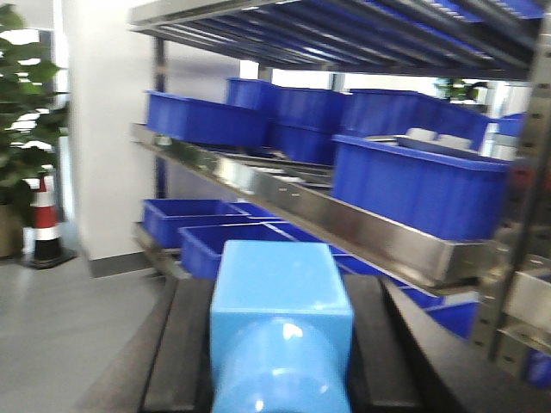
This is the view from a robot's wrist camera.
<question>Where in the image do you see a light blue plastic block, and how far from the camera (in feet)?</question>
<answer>(281, 336), 0.3 ft</answer>
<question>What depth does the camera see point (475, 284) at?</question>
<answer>Approx. 2.6 ft</answer>
